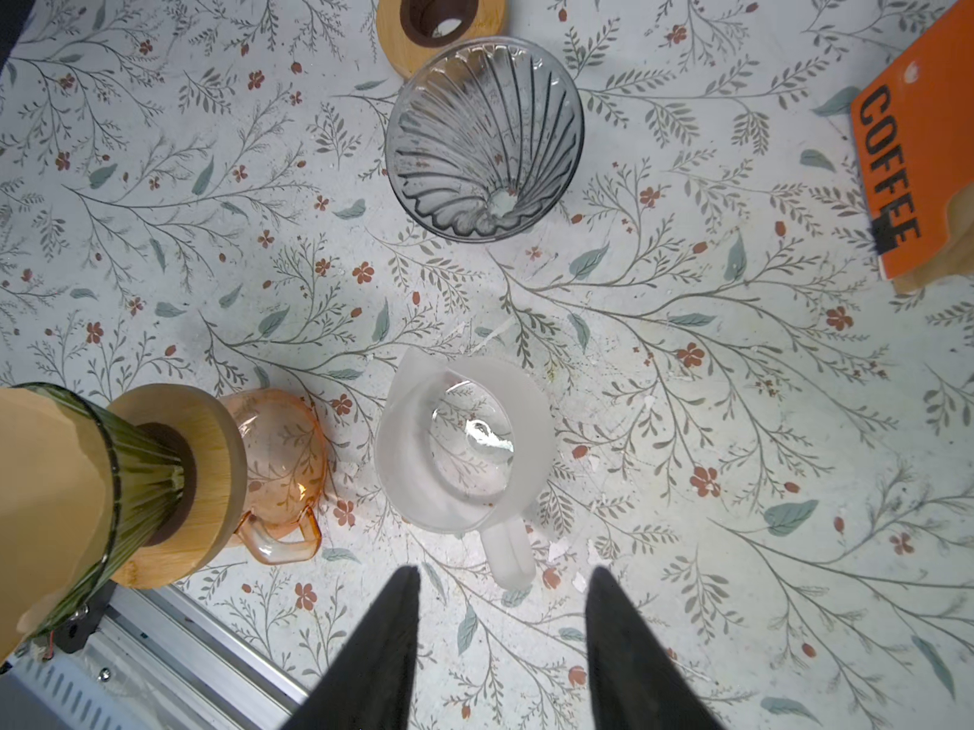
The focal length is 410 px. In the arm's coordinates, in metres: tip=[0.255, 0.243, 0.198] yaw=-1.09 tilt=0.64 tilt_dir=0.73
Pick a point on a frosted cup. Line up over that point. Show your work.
Frosted cup: pixel (464, 449)
Where the gripper would land: (550, 479)
Gap right in the picture ~ -0.060 m
Gap up in the picture ~ 0.017 m
Picture right, in the arm's axes = (cos(yaw), sin(yaw)) = (cos(-1.09), sin(-1.09)) = (0.462, -0.887)
Picture up, in the arm's axes = (-sin(yaw), cos(yaw)) = (0.887, 0.462)
Move = gap right * picture right + gap up * picture up = -0.060 * (0.462, -0.887) + 0.017 * (0.887, 0.462) = (-0.013, 0.061) m
New position = tip + move = (0.255, 0.243) + (-0.013, 0.061) = (0.242, 0.304) m
Length of the move = sqrt((-0.013)**2 + 0.061**2) = 0.062 m
Lined up before moving (within 0.02 m)? 0.062 >= 0.02, so no
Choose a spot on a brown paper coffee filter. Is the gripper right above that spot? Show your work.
Brown paper coffee filter: pixel (26, 490)
Where the gripper would land: (550, 479)
Gap right in the picture ~ -0.177 m
Gap up in the picture ~ 0.013 m (measured parallel to the ground, though from here the point appears below the landing spot)
Picture right, in the arm's axes = (cos(yaw), sin(yaw)) = (cos(-1.09), sin(-1.09)) = (0.462, -0.887)
Picture up, in the arm's axes = (-sin(yaw), cos(yaw)) = (0.887, 0.462)
Move = gap right * picture right + gap up * picture up = -0.177 * (0.462, -0.887) + 0.013 * (0.887, 0.462) = (-0.070, 0.163) m
New position = tip + move = (0.255, 0.243) + (-0.070, 0.163) = (0.185, 0.406) m
Length of the move = sqrt((-0.070)**2 + 0.163**2) = 0.177 m
Lined up (within 0.02 m)? 0.177 >= 0.02, so no
